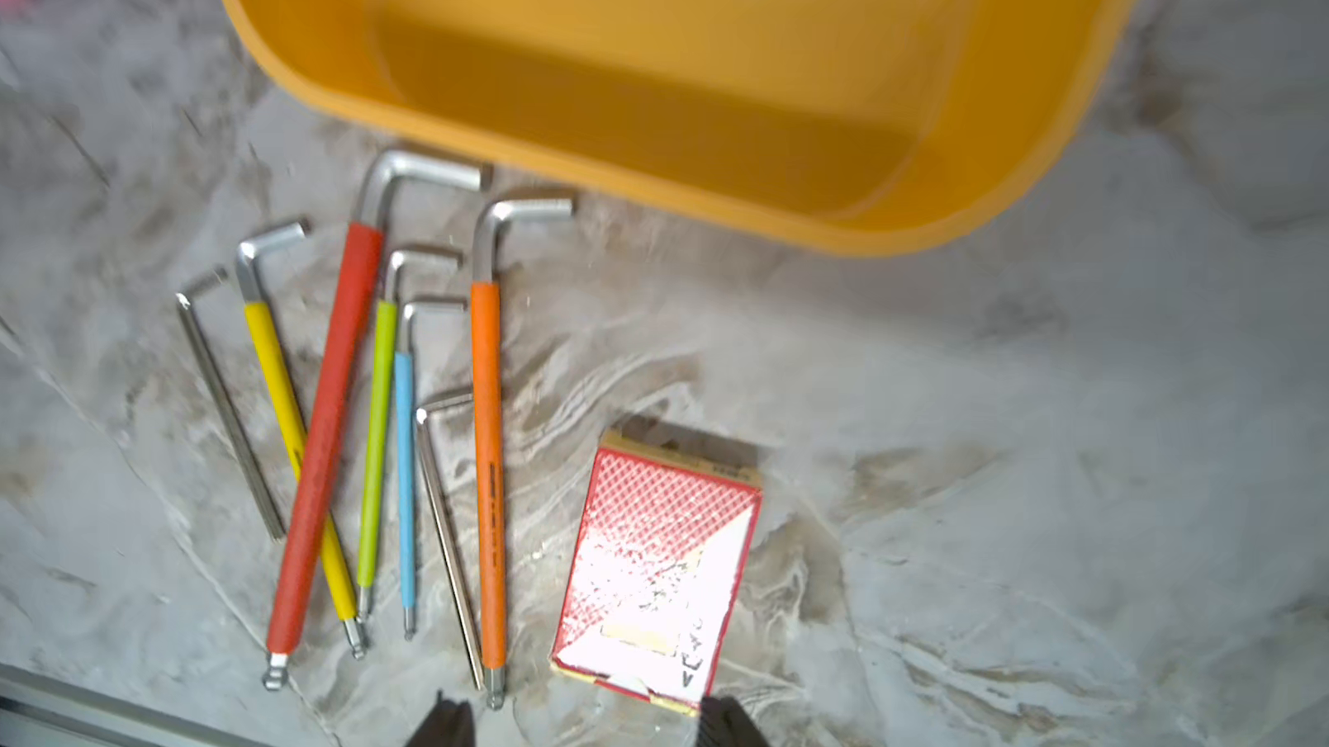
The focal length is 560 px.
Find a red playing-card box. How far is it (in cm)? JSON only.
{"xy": [669, 508], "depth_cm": 21.4}
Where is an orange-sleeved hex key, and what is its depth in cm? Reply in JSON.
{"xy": [548, 205], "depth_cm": 22.2}
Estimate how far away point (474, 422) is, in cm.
24.3
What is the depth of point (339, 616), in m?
0.26
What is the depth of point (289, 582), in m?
0.24
